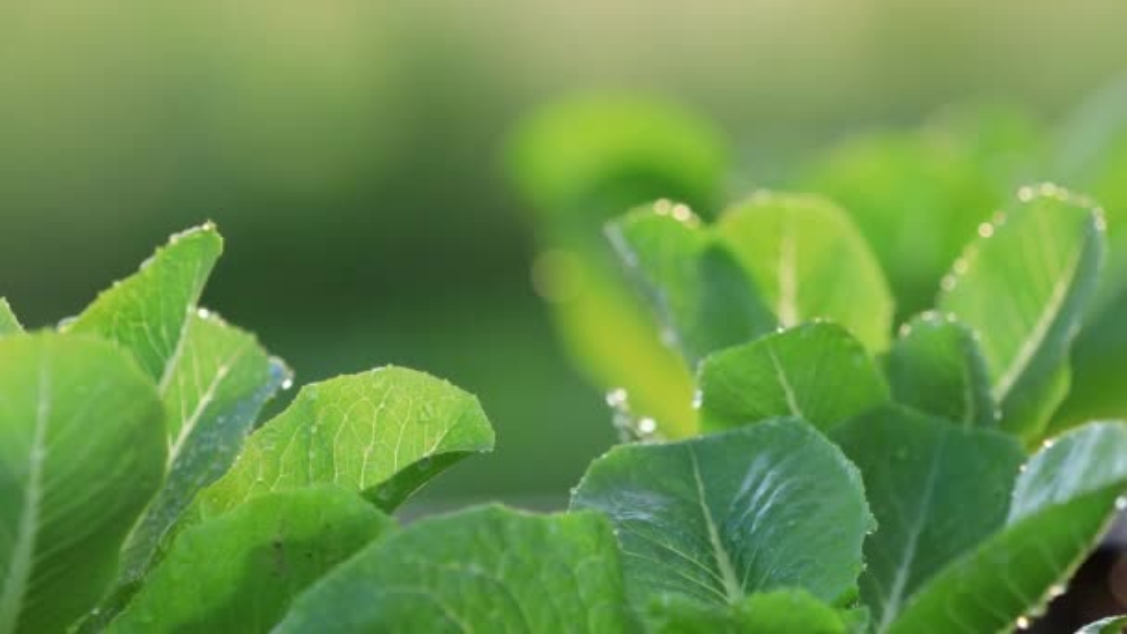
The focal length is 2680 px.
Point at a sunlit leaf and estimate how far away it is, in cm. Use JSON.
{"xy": [356, 438], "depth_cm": 72.5}
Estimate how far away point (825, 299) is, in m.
0.920
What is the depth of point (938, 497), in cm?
76.6
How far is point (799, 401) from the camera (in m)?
0.780
